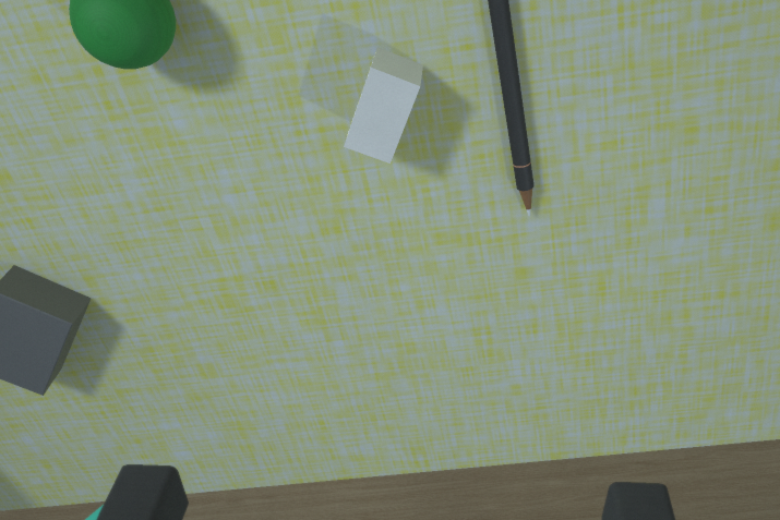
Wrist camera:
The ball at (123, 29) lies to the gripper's left.
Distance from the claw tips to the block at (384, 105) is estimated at 230 mm.
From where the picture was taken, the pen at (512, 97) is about 339 mm away.
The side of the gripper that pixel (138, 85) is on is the left.
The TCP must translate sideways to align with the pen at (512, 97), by 33 mm right.
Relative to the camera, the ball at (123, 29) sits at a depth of 292 mm.
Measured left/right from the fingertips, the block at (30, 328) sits 239 mm left.
